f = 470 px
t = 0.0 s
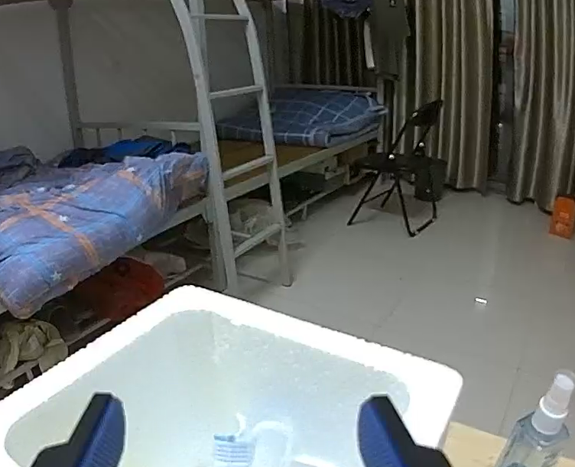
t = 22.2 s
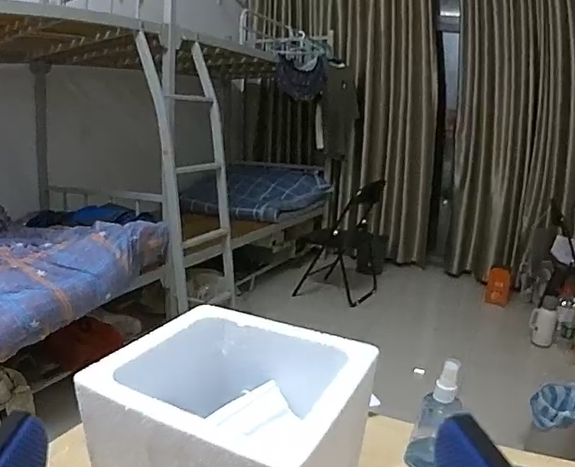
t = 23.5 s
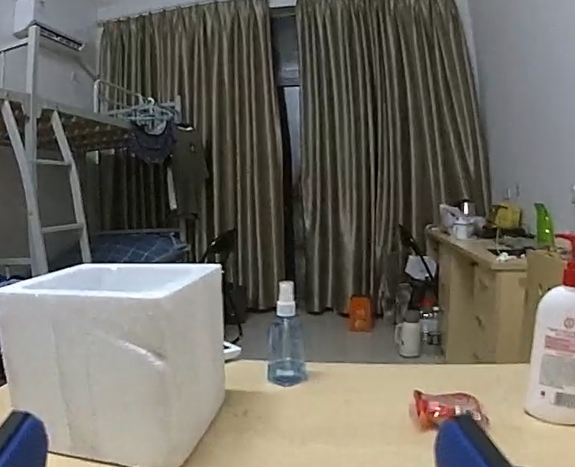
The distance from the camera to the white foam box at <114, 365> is 0.3 metres.
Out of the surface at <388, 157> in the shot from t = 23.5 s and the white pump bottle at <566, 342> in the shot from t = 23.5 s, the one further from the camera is the surface at <388, 157> in the shot from t = 23.5 s.
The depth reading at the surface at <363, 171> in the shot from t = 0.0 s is 3.4 metres.
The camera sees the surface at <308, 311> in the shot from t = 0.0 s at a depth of 1.9 metres.
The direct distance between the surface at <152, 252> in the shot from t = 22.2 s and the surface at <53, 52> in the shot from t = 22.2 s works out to 1.2 metres.
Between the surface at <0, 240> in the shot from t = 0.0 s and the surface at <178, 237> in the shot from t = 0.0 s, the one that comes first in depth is the surface at <0, 240> in the shot from t = 0.0 s.
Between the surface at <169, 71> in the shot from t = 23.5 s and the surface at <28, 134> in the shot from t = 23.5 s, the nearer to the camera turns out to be the surface at <28, 134> in the shot from t = 23.5 s.
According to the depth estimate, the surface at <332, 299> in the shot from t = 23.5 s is 3.8 metres from the camera.
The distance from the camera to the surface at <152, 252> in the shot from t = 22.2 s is 1.8 metres.
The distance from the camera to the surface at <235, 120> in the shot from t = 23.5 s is 3.8 metres.
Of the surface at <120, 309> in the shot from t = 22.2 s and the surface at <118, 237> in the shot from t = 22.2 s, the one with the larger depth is the surface at <120, 309> in the shot from t = 22.2 s.
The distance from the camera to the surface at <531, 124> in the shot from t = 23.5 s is 2.5 metres.
